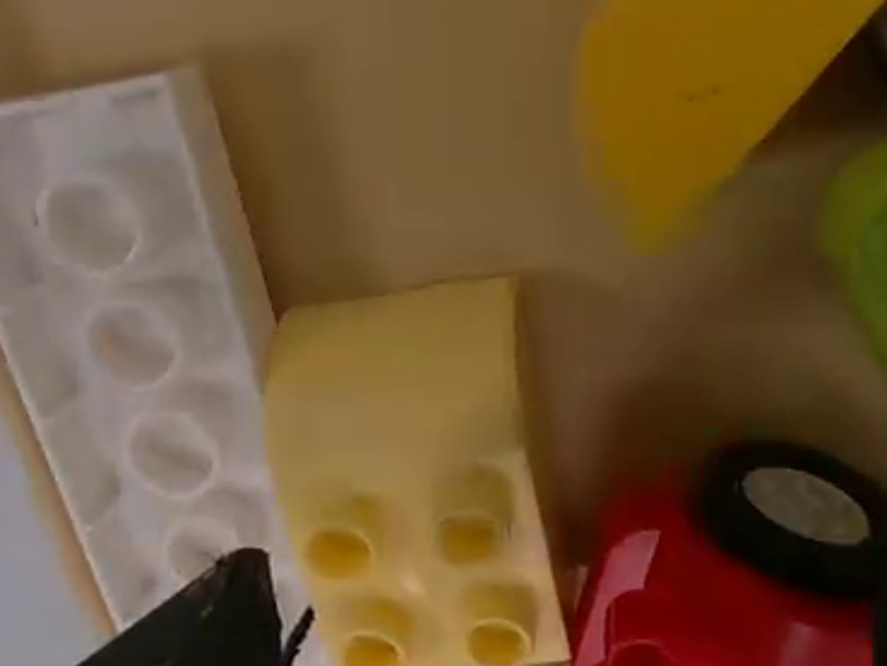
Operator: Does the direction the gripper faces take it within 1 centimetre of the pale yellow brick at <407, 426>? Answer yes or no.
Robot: No.
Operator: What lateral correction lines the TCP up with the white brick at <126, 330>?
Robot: 6 centimetres left.
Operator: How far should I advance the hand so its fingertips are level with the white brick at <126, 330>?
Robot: Roughly 4 centimetres.
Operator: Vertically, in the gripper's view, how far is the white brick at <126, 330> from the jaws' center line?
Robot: 1 centimetre up.
